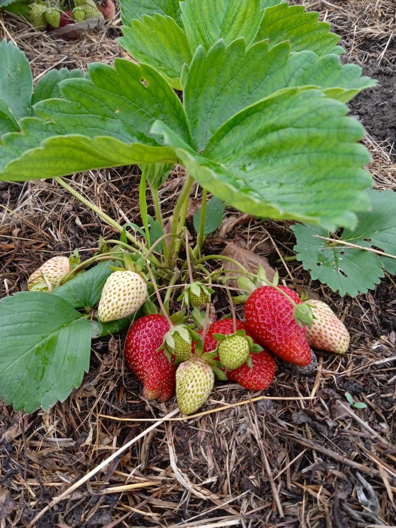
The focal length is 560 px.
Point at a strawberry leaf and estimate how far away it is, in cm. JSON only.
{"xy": [260, 79], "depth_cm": 25.5}
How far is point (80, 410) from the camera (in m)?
0.299
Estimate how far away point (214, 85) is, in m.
0.252
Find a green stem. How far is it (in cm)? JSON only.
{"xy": [103, 216], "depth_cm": 33.4}
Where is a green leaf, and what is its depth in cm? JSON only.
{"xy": [285, 159], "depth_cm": 23.2}
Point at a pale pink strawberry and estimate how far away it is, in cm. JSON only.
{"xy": [326, 329], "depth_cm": 29.5}
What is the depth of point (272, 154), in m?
0.235
